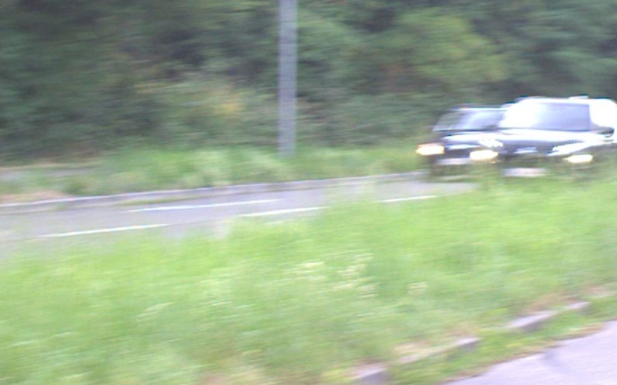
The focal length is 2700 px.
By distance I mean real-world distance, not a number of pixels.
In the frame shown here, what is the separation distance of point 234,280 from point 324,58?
5024 cm

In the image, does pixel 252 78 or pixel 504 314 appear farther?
pixel 252 78

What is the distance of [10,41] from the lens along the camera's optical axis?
47.5 metres

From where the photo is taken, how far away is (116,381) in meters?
12.1

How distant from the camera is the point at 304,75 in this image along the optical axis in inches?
2593

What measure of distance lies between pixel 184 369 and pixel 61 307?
0.64 m

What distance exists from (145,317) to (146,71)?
43560 millimetres

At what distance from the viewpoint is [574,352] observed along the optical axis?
674 inches

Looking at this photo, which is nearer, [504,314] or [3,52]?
[504,314]

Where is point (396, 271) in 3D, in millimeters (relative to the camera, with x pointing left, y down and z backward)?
(-539, 485, -16662)

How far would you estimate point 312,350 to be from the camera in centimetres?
1372

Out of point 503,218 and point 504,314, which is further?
point 503,218

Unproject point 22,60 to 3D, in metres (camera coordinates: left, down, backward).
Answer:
(5.06, -2.32, -47.95)

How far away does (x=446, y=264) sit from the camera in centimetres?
1773

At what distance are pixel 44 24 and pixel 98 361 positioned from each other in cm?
3850

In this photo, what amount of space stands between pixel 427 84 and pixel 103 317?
205 ft

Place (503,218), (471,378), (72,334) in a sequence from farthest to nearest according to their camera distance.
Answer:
(503,218) > (471,378) > (72,334)

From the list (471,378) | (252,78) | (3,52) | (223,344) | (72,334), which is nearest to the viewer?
(72,334)

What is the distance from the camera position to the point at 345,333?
14450 mm

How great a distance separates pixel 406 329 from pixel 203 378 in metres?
3.34

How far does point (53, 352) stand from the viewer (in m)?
11.4

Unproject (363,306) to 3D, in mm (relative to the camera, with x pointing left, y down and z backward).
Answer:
(-311, 640, -15161)

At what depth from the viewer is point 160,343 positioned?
41.5 ft
